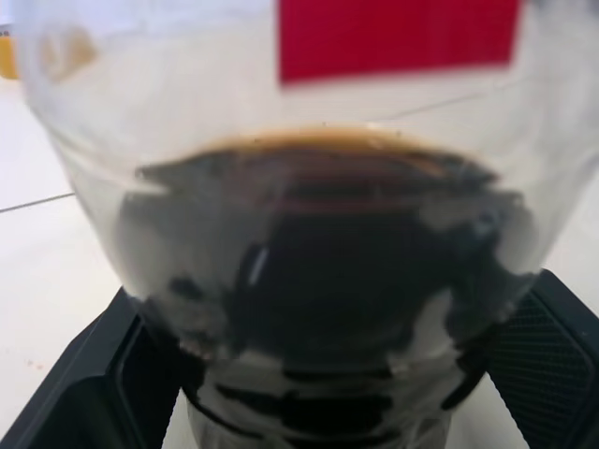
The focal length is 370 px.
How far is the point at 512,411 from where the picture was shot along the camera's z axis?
74 millimetres

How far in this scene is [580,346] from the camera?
6.0 centimetres

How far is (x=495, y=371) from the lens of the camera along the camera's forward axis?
7.8cm

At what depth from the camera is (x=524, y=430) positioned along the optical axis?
7.0 cm

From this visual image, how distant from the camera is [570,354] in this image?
0.201ft

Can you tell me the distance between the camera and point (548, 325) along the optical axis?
6.6 cm

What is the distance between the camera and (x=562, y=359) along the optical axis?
0.062 metres

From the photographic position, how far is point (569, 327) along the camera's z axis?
0.207 feet

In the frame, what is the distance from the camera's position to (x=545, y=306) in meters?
0.069
